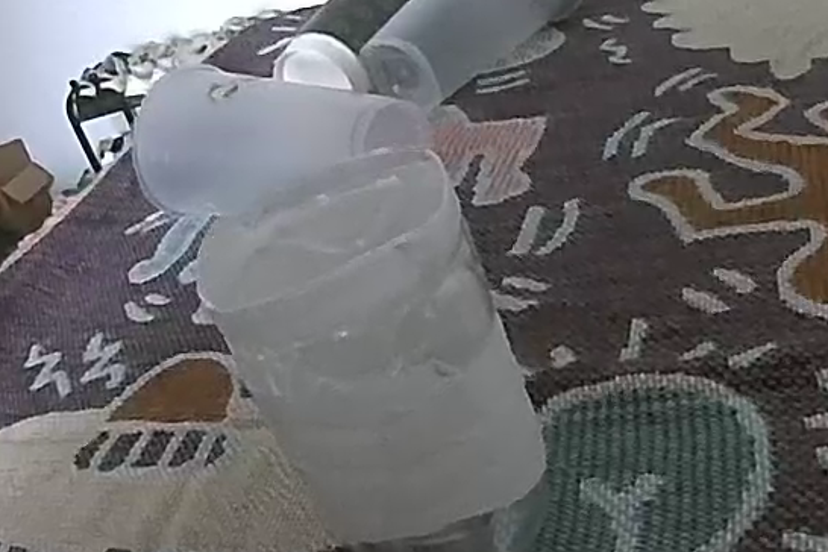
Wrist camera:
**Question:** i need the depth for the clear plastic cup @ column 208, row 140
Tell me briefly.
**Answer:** Around 45.7cm.

